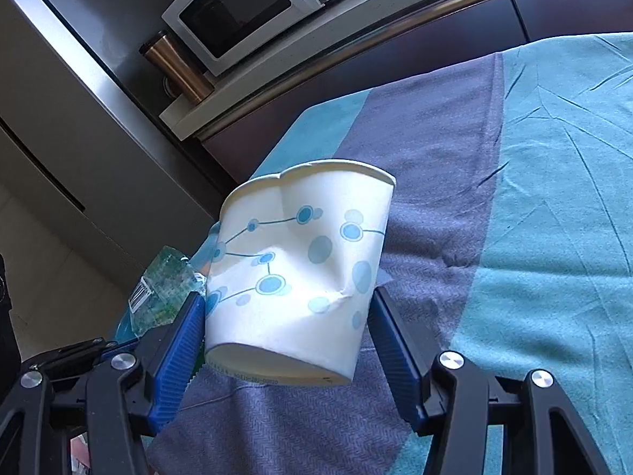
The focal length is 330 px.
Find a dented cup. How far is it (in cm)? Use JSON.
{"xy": [299, 274], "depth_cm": 10.7}
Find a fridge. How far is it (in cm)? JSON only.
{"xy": [30, 69], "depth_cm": 58.5}
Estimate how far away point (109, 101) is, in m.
0.640
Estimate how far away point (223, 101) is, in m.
0.658
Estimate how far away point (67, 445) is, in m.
0.057
